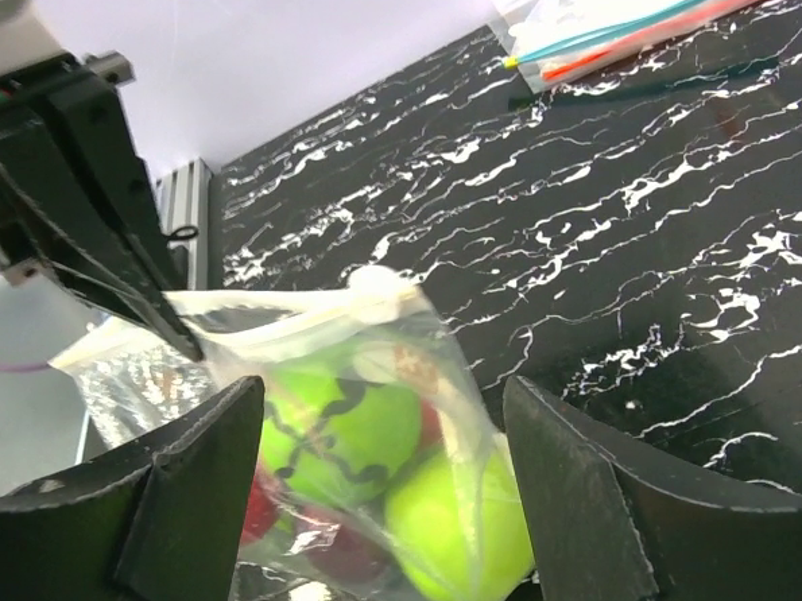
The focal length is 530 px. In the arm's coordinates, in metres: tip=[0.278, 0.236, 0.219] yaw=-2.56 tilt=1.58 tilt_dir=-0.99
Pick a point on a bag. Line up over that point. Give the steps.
Bag: at (384, 499)
Spot straight below the gripper: (480, 527)
Offset right in the picture ≈ -0.040 m
Offset up in the picture ≈ 0.012 m
Picture right, in the arm's axes = (cos(yaw), sin(yaw)) = (cos(-2.56), sin(-2.56)) = (-0.836, -0.549)
Picture up, in the arm's axes = (-sin(yaw), cos(yaw)) = (0.549, -0.836)
Move = offset right * picture right + offset up * picture up = -0.040 * (-0.836, -0.549) + 0.012 * (0.549, -0.836) = (0.040, 0.012) m
New position = tip + move = (0.278, 0.236) + (0.040, 0.012) = (0.318, 0.248) m
Length of the move = sqrt(0.040^2 + 0.012^2) = 0.042 m
Lined up to begin with (within 0.02 m)? 0.042 >= 0.02, so no
